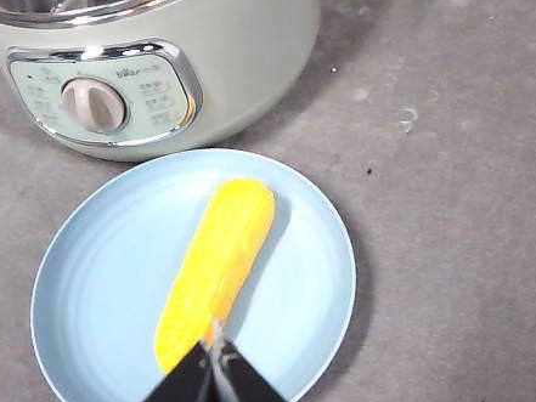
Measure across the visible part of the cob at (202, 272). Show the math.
Real size ≈ 3.8 cm
Edge pixels: (182, 263), (240, 289)
Apparent size = √((240 − 182)² + (289 − 263)²) = 64 px
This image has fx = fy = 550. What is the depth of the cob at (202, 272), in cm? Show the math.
Distance from the camera = focal length × real size / apparent size = 550 × 3.8 / 64 = 32.7 cm
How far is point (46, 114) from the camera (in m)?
0.362
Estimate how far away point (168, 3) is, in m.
0.299
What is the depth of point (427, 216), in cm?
34.6
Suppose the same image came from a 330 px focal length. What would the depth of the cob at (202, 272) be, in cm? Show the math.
Distance from the camera = focal length × real size / apparent size = 330 × 3.8 / 64 = 19.6 cm
